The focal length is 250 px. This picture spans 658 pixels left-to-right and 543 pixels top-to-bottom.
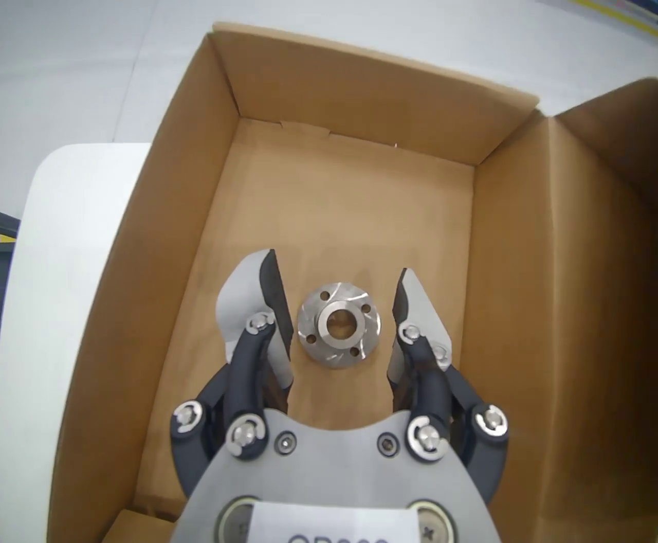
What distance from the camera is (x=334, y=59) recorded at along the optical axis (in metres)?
0.140

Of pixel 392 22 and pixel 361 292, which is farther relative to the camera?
pixel 392 22

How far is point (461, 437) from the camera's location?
2.73 inches

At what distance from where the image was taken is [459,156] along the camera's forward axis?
0.644 feet

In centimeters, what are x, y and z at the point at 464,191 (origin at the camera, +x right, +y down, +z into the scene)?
(11.4, -6.7, 19.8)

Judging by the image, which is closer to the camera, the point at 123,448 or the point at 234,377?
the point at 234,377

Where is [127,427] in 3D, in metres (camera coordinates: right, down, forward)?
(-0.117, 0.090, 0.136)

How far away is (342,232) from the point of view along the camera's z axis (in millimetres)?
181

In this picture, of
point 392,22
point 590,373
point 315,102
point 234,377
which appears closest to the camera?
point 234,377

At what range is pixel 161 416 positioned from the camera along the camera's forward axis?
0.515ft

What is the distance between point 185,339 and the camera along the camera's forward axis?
16.5 cm

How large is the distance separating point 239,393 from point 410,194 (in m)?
0.179

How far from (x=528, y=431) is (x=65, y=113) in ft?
1.634

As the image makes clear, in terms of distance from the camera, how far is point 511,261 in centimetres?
15.9

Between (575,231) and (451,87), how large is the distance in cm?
11.3

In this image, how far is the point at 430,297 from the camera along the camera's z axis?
181 mm

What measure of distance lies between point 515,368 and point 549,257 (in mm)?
69
